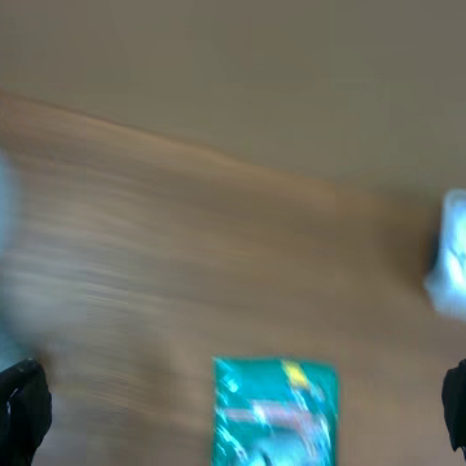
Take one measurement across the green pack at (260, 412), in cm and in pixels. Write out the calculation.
Real size ≈ 13.5 cm
Endpoints: (215, 412), (337, 412)
Size in pixels = 337 - 215 = 122 px
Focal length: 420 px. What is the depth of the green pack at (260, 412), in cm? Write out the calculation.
Distance from the camera = focal length * real size / size in pixels = 420 * 13.5 / 122 = 46.5 cm
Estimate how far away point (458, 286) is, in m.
0.534
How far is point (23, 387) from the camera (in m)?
0.086
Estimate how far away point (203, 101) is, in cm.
56.0
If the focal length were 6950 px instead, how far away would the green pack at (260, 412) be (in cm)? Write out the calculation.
Distance from the camera = focal length * real size / size in pixels = 6950 * 13.5 / 122 = 769.1 cm
